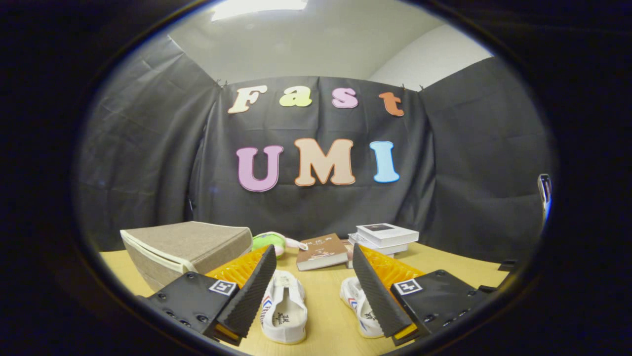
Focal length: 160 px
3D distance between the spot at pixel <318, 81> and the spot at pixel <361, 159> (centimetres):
79.7
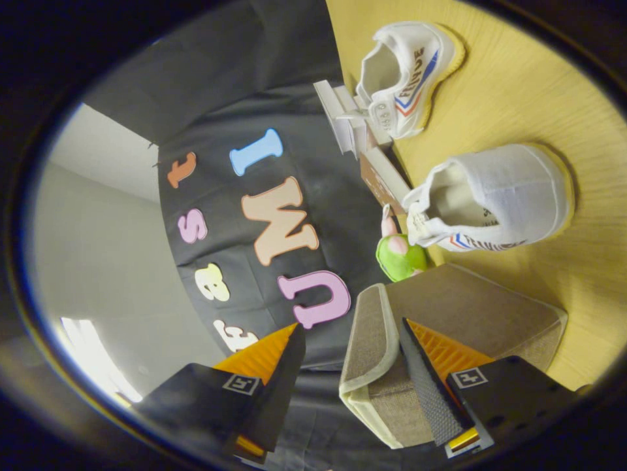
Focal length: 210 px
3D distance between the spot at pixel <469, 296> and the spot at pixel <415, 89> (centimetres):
25.8
